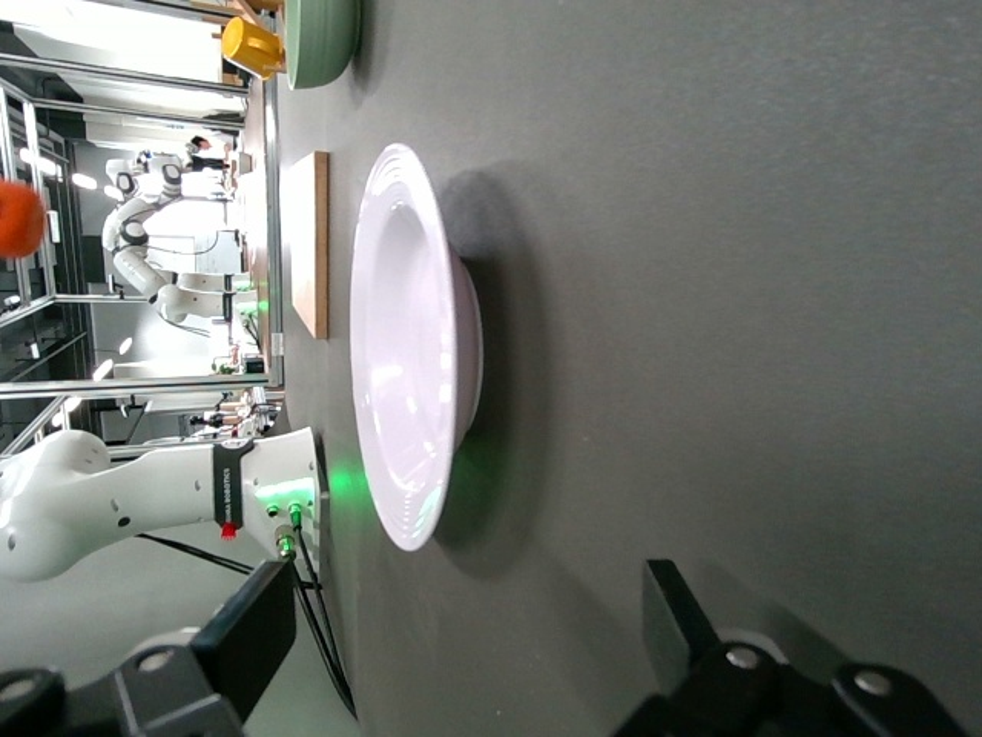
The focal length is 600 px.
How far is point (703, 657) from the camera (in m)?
0.107
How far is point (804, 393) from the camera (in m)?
0.131
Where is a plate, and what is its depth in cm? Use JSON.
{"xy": [418, 352], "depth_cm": 36.8}
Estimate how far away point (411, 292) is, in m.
0.370
